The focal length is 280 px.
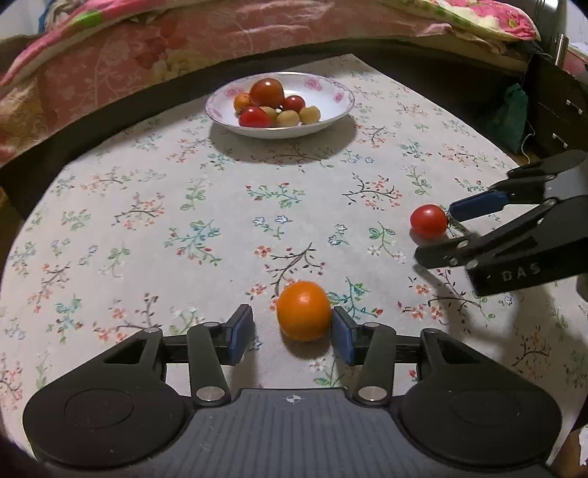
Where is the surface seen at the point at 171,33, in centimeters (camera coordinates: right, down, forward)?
(-17.5, -30.2, 26.8)

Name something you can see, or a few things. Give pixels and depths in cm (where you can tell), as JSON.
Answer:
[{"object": "orange fruit", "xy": [303, 311], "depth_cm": 14.5}, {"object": "pink floral cover", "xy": [147, 55], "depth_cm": 27.1}, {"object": "floral cloth", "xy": [184, 206], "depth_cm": 23.4}, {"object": "green bag", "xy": [511, 114], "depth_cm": 76.3}, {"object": "white flowered plate", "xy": [331, 110]}]

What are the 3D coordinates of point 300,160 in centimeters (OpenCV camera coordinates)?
(0.5, -9.1, 27.3)

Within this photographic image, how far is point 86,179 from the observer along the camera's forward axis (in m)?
0.264

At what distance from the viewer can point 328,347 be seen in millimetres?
160

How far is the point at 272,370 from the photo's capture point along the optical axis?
5.96 inches

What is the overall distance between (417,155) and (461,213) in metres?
0.113

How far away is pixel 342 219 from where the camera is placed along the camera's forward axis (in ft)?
0.738

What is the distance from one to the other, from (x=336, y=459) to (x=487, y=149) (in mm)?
420

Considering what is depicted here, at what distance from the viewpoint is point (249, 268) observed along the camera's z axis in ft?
0.643

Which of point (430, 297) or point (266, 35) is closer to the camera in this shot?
point (430, 297)

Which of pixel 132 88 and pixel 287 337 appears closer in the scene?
pixel 287 337

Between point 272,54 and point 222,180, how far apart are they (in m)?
0.266

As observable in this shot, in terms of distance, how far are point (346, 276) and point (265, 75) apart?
32.5 centimetres

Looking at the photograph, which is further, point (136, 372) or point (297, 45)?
point (297, 45)

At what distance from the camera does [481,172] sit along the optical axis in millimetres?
272

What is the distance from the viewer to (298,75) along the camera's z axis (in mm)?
348

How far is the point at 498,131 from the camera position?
0.854 metres
